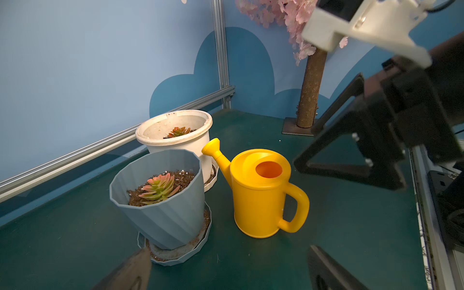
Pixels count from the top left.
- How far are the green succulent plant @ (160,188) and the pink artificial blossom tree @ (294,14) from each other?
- ~50.6 centimeters.
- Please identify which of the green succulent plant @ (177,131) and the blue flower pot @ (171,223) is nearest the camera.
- The blue flower pot.
